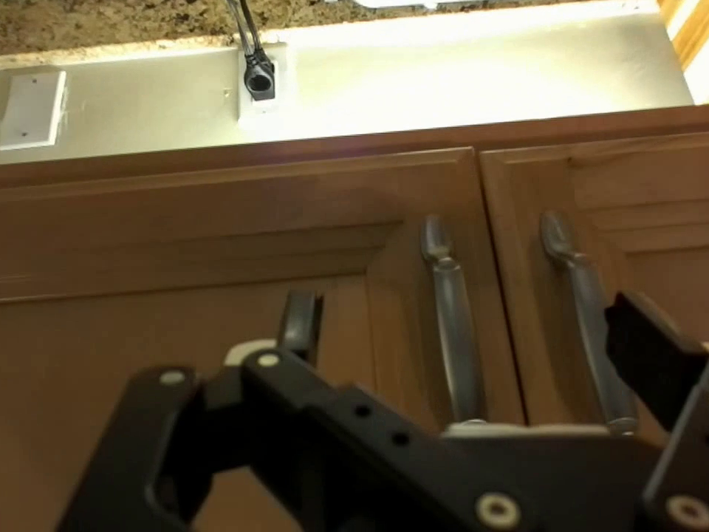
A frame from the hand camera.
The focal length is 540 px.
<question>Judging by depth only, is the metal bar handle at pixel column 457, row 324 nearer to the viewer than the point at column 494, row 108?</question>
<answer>Yes</answer>
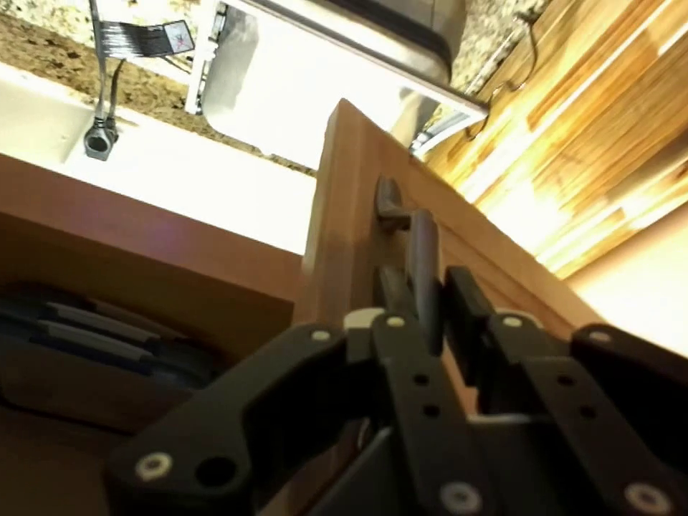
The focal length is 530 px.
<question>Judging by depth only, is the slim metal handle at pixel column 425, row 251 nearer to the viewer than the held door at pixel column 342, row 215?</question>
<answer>Yes</answer>
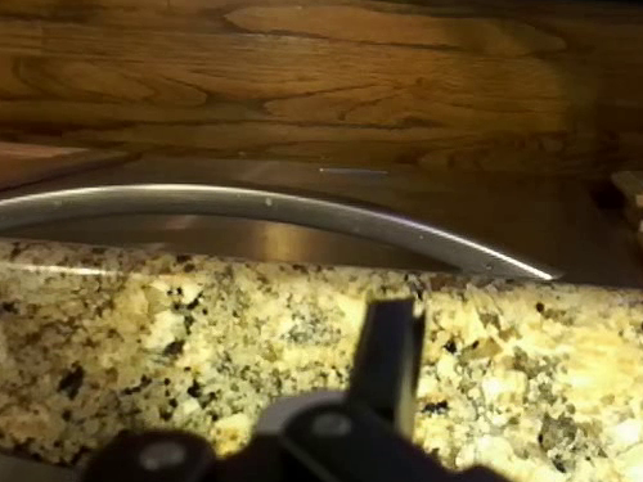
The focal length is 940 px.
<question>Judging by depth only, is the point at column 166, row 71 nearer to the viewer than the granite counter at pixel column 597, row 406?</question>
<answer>No</answer>
